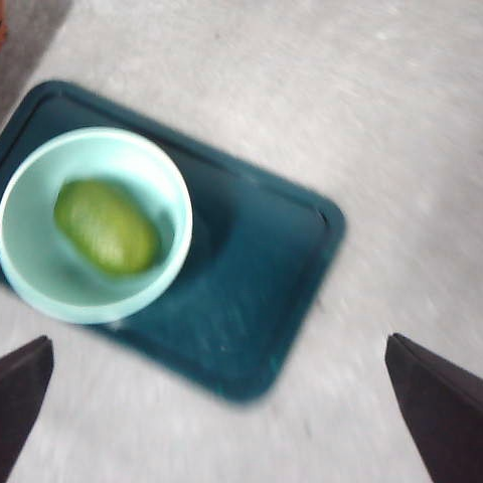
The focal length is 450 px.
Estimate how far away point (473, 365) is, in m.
0.312
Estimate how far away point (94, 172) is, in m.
0.304
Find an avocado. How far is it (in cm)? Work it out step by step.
Position in the image: (107, 225)
Edge pixels: (65, 185), (148, 268)
Apparent span = √((148 − 65)² + (268 − 185)²) = 117 px
Physical span ≈ 7.9 cm
Depth = focal length × physical span ÷ apparent span = 450 × 7.9 ÷ 117 = 30.4 cm
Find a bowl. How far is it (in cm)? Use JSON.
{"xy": [30, 271], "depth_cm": 28.4}
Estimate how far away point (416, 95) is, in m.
0.353
